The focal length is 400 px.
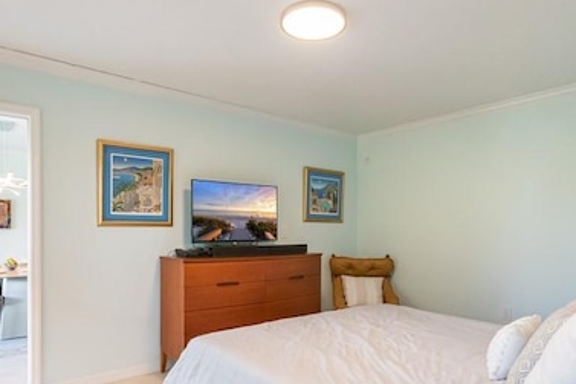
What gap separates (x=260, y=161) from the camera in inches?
164

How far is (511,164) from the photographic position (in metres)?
3.69

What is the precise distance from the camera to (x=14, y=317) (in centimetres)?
425

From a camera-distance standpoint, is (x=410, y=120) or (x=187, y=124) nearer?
(x=187, y=124)

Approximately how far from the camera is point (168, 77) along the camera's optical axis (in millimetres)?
3219

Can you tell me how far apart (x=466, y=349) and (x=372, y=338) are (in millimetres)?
493

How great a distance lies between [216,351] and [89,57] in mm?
2194

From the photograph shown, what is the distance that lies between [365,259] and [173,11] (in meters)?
3.15

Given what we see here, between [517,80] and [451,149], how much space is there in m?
1.01

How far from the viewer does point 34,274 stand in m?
2.81

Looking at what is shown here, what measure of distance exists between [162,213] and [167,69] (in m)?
1.18

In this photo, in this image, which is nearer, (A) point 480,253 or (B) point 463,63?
(B) point 463,63

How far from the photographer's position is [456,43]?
262 cm

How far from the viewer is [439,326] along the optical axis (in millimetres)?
2516

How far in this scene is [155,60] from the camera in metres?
2.91

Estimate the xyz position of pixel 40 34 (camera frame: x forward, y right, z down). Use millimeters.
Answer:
(2544, -1515, -946)

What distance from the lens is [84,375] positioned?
2.95m

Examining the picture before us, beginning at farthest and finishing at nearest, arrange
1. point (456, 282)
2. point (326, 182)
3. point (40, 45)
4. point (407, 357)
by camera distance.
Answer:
1. point (326, 182)
2. point (456, 282)
3. point (40, 45)
4. point (407, 357)

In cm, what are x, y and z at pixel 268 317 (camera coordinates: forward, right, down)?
(347, -18, 113)

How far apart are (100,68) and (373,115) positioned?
2.55 m

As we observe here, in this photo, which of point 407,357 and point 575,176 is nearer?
point 407,357

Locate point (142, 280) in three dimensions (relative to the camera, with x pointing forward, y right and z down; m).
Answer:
(3.31, -1.23, 0.76)

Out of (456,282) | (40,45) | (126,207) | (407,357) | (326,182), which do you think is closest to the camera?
(407,357)
